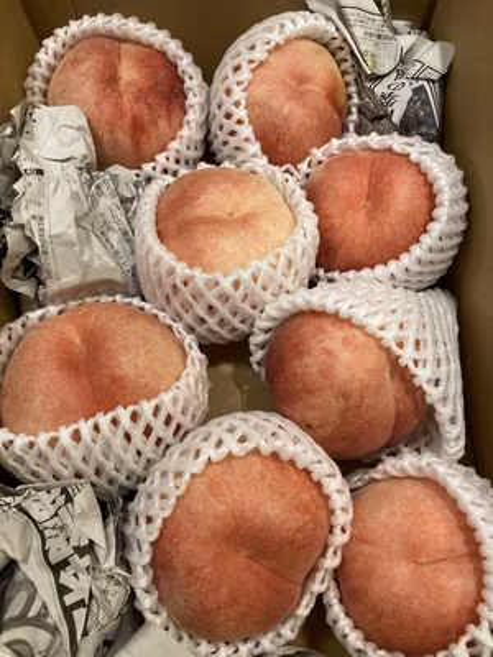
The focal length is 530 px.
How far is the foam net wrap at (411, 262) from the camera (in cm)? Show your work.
Endpoints: (294, 175), (463, 175)
Actual span ≈ 10.1 cm
Apparent span = 463 − 294 = 169 px
Depth = focal length × actual span ÷ apparent span = 530 × 10.1 ÷ 169 = 31.7 cm
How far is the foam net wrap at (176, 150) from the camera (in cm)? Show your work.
Endpoints: (42, 42), (204, 145)
Actual span ≈ 12.3 cm
Apparent span = √((204 − 42)² + (145 − 42)²) = 192 px
Depth = focal length × actual span ÷ apparent span = 530 × 12.3 ÷ 192 = 34.0 cm
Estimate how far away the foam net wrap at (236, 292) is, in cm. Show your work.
Endpoints: (134, 251), (317, 251)
Actual span ≈ 10.6 cm
Apparent span = 317 − 134 = 183 px
Depth = focal length × actual span ÷ apparent span = 530 × 10.6 ÷ 183 = 30.7 cm
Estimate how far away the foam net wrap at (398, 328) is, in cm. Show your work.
Endpoints: (249, 337), (465, 435)
Actual span ≈ 12.9 cm
Apparent span = √((465 − 249)² + (435 − 337)²) = 237 px
Depth = focal length × actual span ÷ apparent span = 530 × 12.9 ÷ 237 = 28.8 cm
